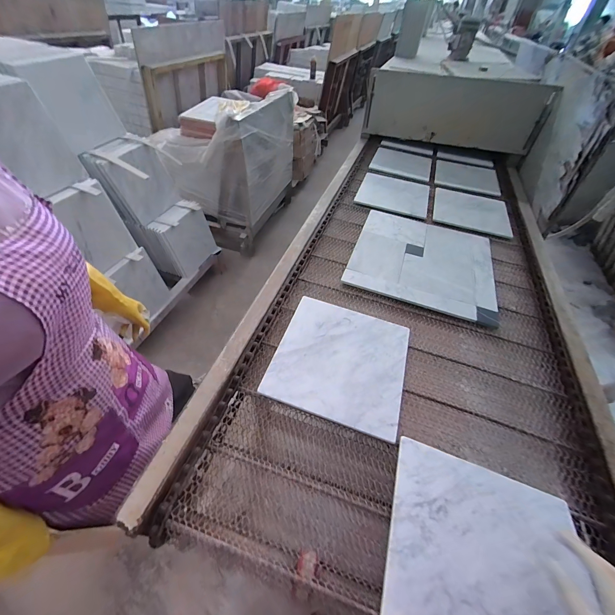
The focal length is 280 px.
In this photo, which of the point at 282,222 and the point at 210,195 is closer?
the point at 210,195

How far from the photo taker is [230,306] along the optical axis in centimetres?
165.2

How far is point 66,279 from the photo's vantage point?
391 mm

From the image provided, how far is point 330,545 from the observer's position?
1.533 ft

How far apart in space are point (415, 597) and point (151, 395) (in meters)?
0.644

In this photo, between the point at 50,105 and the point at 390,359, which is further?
the point at 50,105

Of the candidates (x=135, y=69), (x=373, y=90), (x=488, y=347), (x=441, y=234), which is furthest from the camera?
(x=135, y=69)

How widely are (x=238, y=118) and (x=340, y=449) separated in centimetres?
151.6

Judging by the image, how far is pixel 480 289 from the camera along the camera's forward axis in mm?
862

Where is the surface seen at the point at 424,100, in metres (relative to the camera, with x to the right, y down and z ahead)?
(0.609, -1.072, 1.462)

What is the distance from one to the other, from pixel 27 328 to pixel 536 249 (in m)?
1.397

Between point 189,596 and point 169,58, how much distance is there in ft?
10.005

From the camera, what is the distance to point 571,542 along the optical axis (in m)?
0.383

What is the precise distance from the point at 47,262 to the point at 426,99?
176.7cm

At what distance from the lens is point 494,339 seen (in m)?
0.765

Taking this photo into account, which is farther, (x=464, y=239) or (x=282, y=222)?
(x=282, y=222)

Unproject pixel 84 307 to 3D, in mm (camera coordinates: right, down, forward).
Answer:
(-350, 0, 444)

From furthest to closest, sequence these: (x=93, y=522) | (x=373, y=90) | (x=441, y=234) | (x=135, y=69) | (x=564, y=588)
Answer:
(x=135, y=69) → (x=373, y=90) → (x=441, y=234) → (x=93, y=522) → (x=564, y=588)

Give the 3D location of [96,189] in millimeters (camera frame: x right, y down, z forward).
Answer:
(-787, -441, 1051)

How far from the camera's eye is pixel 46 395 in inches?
16.12

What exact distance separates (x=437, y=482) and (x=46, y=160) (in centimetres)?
145.9

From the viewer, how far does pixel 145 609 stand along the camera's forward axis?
879 millimetres

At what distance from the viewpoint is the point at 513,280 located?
0.930 m
